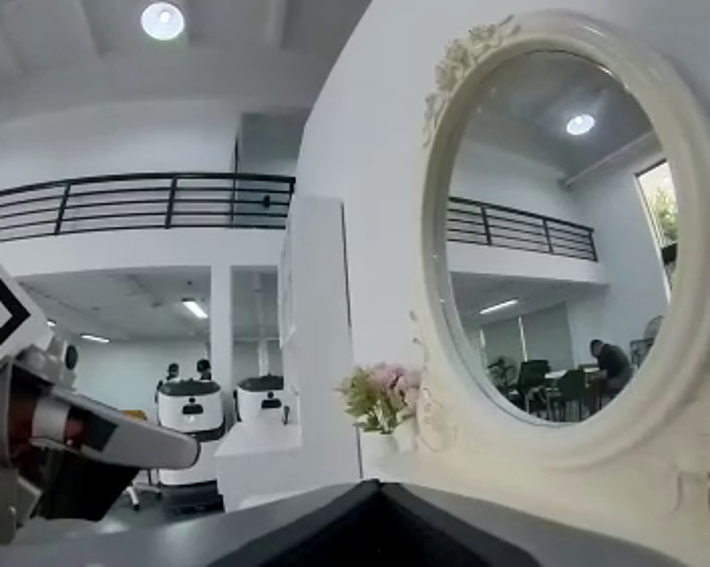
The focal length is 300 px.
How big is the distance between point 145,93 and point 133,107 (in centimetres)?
25.6

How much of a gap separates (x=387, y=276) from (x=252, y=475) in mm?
903

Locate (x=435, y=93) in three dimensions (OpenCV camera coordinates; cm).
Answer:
(14.5, -36.7, 53.6)

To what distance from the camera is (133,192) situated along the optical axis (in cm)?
316.9

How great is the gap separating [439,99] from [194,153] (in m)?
4.000

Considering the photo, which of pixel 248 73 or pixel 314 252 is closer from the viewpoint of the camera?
pixel 314 252

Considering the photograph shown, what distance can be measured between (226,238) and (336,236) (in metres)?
2.290

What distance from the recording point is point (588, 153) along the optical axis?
0.303m

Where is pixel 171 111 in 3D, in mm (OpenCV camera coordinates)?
(-2453, -2366, 3648)

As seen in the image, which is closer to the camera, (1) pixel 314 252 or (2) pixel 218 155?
(1) pixel 314 252

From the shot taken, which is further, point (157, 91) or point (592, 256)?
point (157, 91)

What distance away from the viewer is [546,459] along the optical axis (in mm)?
282

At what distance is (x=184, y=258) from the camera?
10.092ft

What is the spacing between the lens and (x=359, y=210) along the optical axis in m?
1.215

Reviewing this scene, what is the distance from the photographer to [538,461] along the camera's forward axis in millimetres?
295

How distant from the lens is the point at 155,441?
0.518 feet

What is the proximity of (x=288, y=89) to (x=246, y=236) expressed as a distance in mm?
2259

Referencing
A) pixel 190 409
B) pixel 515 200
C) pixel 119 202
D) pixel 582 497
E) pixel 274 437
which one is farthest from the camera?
pixel 119 202

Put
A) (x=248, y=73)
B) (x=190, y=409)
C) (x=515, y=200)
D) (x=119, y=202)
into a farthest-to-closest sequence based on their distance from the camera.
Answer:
(x=248, y=73)
(x=119, y=202)
(x=190, y=409)
(x=515, y=200)

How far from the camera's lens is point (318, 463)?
3.564 ft

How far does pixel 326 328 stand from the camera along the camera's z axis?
127.7 cm

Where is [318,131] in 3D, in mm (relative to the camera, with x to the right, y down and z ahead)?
(-285, -1172, 2290)

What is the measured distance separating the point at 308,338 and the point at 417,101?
931 millimetres
